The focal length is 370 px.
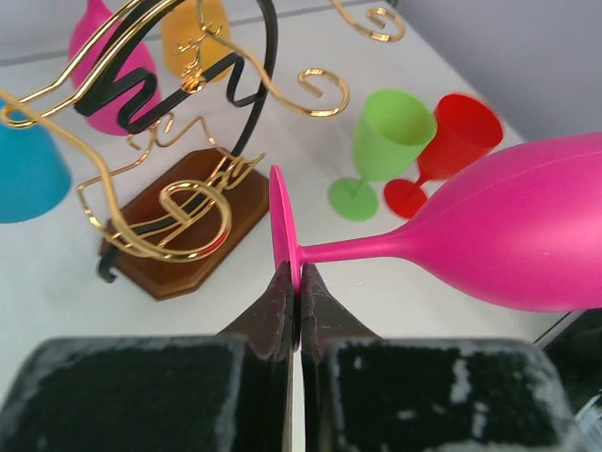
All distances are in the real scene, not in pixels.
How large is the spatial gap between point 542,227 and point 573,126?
67.1 cm

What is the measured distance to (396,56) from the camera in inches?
28.85

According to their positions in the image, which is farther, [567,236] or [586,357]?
[586,357]

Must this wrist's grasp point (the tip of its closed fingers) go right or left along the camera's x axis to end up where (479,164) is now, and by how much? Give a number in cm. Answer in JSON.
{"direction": "right", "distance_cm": 7.9}

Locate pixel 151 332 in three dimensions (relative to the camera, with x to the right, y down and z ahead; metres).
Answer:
(-0.165, 0.115, 0.395)

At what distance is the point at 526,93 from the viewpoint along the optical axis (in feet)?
2.278

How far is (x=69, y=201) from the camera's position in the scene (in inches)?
17.70

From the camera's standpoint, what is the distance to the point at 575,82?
621 mm

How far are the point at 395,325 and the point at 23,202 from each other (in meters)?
0.403

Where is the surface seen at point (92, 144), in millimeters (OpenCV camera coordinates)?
(-288, -112, 495)

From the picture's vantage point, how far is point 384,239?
155mm

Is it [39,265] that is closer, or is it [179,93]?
[179,93]

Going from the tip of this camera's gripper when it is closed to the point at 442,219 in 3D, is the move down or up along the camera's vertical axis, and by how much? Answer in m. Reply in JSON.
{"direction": "up", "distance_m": 0.021}

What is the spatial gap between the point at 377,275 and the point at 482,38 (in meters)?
0.568

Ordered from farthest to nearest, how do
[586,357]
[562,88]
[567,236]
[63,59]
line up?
[562,88] > [63,59] > [586,357] > [567,236]

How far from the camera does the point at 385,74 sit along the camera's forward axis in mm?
698

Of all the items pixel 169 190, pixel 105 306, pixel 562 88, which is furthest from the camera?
pixel 562 88

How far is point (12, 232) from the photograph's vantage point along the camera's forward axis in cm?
41.8

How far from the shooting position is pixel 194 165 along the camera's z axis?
0.498m

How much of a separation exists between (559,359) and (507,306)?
41.0 cm

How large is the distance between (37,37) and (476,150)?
64.4 cm

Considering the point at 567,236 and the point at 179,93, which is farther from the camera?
the point at 179,93

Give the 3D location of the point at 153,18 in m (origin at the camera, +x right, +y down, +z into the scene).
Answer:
(-0.090, -0.124, 0.216)

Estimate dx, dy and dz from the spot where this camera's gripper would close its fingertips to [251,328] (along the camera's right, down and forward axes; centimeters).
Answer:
(-1.0, 0.5, -6.6)

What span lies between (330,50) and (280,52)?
0.101 meters

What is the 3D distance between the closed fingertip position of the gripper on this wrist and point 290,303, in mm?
47

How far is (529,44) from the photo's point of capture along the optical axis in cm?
65.9
